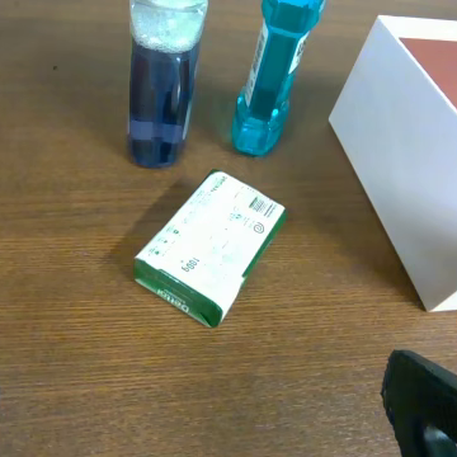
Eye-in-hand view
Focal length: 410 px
the green-white box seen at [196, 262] lateral displacement from the gripper axis (millimeters) = 2 to the right
depth of the green-white box (millimeters) = 225
